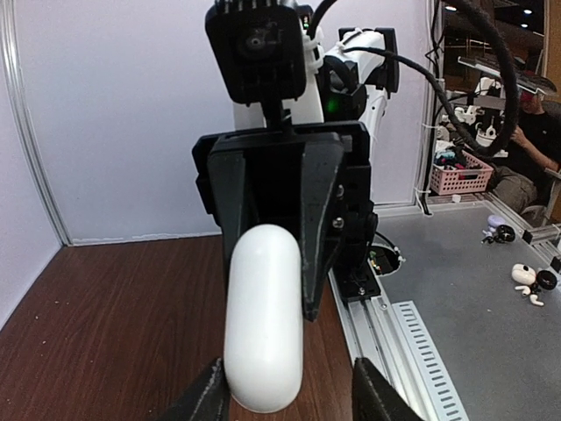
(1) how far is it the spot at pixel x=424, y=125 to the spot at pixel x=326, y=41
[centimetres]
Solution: 30.1 centimetres.
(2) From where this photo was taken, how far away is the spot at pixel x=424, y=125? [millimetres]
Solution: 629 millimetres.
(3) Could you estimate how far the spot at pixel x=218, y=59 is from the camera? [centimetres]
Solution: 10.5 centimetres.
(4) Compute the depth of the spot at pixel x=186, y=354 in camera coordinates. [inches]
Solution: 15.5 inches.
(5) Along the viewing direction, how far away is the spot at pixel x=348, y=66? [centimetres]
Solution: 26.3 centimetres.
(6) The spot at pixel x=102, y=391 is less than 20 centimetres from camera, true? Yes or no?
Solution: No.
